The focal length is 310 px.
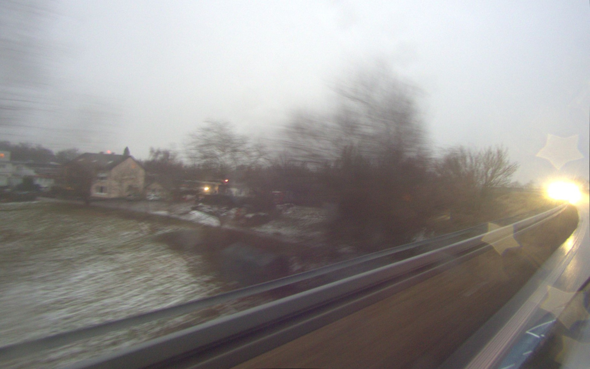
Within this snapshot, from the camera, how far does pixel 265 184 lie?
8451 millimetres

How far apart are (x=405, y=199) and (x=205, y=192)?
29.8m

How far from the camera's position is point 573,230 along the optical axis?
10.2 meters

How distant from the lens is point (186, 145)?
3710 centimetres

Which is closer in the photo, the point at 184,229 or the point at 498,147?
the point at 498,147

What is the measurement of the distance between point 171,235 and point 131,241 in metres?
4.82

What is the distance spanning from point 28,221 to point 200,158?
26257mm

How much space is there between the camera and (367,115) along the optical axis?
27.0 feet

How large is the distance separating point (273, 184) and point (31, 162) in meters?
7.06

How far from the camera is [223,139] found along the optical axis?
3466 centimetres

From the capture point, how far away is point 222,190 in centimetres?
3599

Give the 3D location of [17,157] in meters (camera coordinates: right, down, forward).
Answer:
(-6.81, -0.56, 7.59)

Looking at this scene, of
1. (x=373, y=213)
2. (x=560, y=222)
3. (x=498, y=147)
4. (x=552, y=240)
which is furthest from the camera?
(x=498, y=147)

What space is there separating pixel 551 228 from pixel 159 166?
106 feet

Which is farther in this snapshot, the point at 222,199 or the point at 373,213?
the point at 222,199

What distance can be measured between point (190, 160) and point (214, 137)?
360cm

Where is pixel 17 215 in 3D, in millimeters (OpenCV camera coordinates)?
(-6780, 812, 7563)

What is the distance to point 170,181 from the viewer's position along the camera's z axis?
3364 cm

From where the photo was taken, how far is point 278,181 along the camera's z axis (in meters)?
8.88

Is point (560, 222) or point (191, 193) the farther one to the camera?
point (191, 193)

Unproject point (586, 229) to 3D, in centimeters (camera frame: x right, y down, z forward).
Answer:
(996, 158, 1029)

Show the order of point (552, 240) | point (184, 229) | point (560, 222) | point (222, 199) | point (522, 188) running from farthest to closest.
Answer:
point (522, 188)
point (184, 229)
point (222, 199)
point (560, 222)
point (552, 240)

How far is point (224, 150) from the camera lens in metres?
39.5
